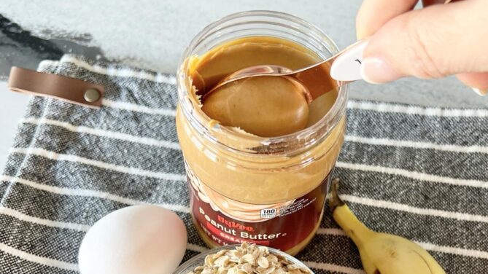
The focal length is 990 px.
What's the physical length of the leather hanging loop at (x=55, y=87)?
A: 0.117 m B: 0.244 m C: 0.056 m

C

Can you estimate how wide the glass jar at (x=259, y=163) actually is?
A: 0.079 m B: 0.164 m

A

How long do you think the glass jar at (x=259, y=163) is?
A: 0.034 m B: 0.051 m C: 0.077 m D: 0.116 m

D

